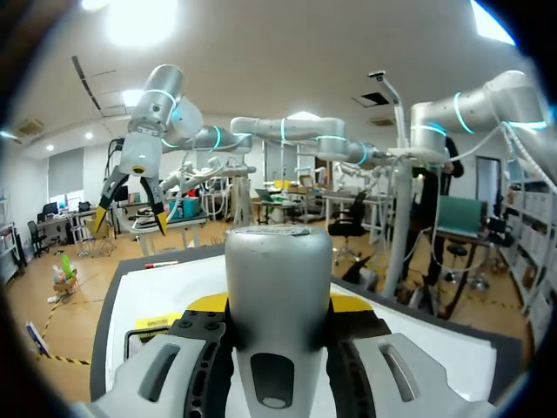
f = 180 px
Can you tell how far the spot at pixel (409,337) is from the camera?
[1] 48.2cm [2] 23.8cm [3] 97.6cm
2
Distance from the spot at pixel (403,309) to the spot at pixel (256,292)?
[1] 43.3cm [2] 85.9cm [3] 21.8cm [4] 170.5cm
1
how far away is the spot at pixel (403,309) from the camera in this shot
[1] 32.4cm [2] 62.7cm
1
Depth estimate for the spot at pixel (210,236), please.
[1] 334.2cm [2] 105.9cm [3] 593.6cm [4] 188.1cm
1
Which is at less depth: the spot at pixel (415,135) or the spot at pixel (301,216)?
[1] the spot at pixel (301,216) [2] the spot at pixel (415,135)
2
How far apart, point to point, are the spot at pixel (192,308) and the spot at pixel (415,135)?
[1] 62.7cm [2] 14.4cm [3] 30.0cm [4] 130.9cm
1
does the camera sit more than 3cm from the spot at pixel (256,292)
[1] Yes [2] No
1
